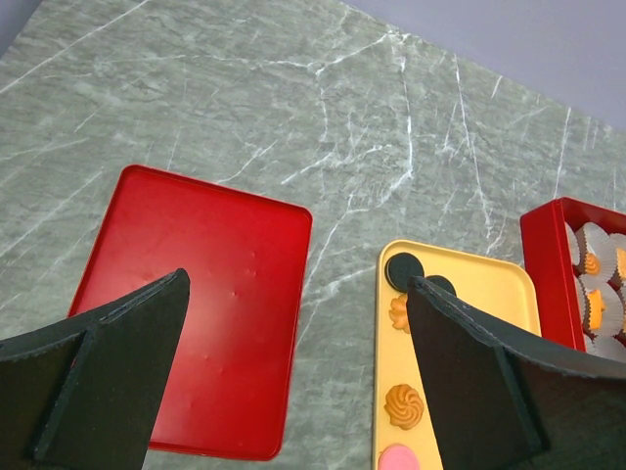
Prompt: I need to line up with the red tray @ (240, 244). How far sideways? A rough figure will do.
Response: 7 cm to the left

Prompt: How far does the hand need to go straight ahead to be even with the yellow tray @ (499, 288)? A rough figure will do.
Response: 18 cm

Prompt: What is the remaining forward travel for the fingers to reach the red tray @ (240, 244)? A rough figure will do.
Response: 16 cm

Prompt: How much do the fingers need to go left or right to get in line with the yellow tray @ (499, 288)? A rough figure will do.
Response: 24 cm to the right

